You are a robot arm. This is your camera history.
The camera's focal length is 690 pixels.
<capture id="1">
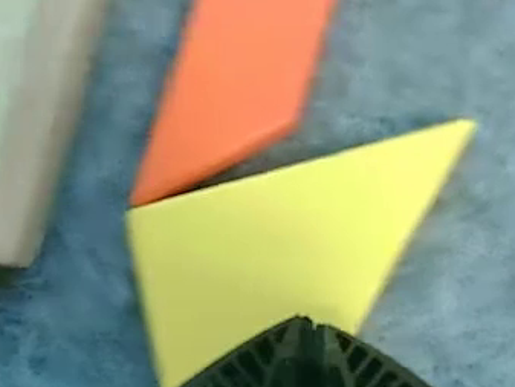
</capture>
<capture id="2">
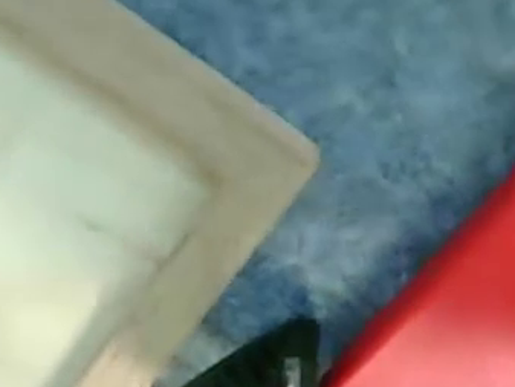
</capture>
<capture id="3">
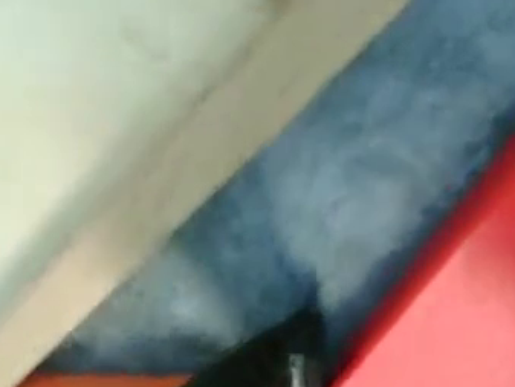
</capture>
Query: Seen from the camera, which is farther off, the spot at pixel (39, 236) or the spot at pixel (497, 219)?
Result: the spot at pixel (39, 236)
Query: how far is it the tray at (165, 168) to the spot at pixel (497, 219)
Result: ~4.4 cm
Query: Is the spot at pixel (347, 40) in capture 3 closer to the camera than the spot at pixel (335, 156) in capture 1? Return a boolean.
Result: true
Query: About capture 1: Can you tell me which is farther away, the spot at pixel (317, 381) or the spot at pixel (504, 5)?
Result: the spot at pixel (504, 5)
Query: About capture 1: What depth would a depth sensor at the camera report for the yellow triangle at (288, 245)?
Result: ~12.5 cm
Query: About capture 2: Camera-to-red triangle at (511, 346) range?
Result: ~10.1 cm
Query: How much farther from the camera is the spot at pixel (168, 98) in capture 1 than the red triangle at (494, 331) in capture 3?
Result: 4.2 cm
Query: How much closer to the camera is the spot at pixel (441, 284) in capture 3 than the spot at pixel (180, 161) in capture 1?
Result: 4.1 cm
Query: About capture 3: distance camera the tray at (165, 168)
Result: ~9.4 cm
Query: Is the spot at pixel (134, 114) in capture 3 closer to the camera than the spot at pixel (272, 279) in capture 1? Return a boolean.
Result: true
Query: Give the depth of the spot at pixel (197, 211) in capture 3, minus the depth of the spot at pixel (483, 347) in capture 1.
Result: -2.2 cm
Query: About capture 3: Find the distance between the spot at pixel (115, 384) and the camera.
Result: ~12.7 cm
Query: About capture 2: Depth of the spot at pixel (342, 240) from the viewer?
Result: ~10.9 cm
